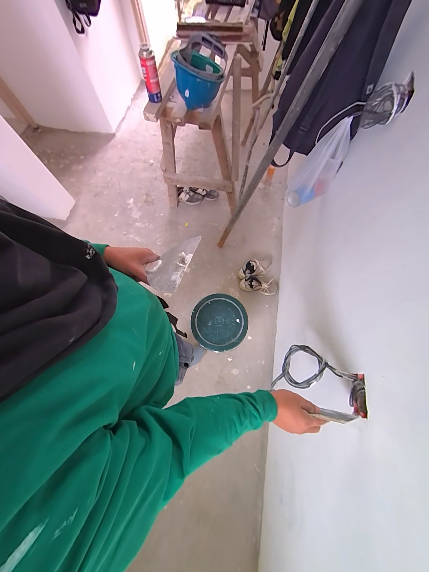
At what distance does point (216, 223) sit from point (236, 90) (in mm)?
817

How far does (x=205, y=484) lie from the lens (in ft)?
3.540

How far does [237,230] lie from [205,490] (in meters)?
1.699

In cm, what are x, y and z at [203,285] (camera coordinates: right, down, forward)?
(-8.5, -0.3, 152.7)

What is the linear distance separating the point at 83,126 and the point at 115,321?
2728mm

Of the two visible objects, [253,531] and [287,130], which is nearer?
[287,130]

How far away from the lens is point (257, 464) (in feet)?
3.558

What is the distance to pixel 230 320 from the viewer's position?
42.61 inches

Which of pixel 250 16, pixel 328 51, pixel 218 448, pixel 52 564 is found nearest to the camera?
pixel 52 564

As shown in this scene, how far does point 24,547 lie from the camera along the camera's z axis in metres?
0.107

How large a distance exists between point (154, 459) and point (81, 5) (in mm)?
2446

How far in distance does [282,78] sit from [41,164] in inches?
63.92

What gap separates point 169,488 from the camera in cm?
27.9

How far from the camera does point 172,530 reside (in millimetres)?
1030

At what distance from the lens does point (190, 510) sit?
1060 mm

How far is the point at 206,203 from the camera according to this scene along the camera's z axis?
1.795 metres

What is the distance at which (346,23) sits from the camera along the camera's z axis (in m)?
0.530

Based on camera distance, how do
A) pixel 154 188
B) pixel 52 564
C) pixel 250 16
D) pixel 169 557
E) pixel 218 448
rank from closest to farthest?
pixel 52 564 < pixel 218 448 < pixel 169 557 < pixel 250 16 < pixel 154 188

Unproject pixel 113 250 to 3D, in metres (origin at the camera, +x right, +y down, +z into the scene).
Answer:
(-0.215, -0.076, 0.426)

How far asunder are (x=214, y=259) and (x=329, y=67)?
1.147 meters

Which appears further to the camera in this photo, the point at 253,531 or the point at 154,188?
the point at 154,188

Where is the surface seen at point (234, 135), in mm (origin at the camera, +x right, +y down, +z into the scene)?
(125, -954, 1271)

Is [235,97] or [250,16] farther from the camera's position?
[250,16]
